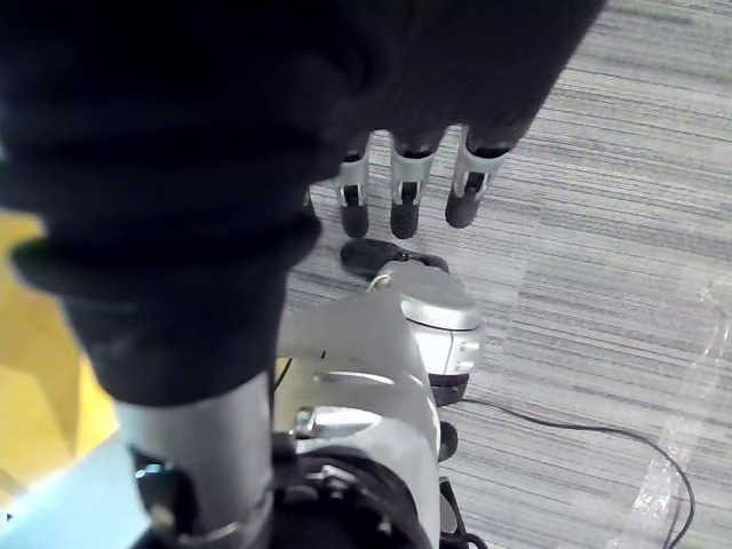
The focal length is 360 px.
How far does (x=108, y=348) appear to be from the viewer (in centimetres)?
6.1

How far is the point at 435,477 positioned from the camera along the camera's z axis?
15.9cm

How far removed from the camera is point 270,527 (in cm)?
9.7

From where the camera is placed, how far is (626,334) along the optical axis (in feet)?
1.890

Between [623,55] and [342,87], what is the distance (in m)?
0.686

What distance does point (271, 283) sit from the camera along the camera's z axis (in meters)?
0.066

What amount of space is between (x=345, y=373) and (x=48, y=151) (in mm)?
144

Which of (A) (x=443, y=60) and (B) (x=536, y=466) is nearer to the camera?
(A) (x=443, y=60)

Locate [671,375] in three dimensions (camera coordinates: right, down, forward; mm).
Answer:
(518, 129, 572)

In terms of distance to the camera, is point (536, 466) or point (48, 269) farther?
point (536, 466)

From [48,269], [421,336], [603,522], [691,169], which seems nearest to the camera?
[48,269]

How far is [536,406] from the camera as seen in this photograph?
61.8cm

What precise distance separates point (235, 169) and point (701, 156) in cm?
73.8

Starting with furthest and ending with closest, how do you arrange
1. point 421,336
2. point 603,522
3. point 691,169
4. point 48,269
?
point 603,522 → point 691,169 → point 421,336 → point 48,269

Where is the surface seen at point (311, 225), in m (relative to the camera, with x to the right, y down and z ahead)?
(-0.007, -0.014, 0.073)

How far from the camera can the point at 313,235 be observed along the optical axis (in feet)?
0.247

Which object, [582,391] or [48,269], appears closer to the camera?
[48,269]

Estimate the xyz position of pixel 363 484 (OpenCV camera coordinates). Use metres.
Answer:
(0.005, 0.061, 0.116)

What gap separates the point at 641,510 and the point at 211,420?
0.825 m

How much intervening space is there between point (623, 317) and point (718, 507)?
35.6 centimetres

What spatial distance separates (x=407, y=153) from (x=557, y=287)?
1.741ft

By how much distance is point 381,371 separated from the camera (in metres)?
0.180

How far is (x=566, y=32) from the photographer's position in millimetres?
68
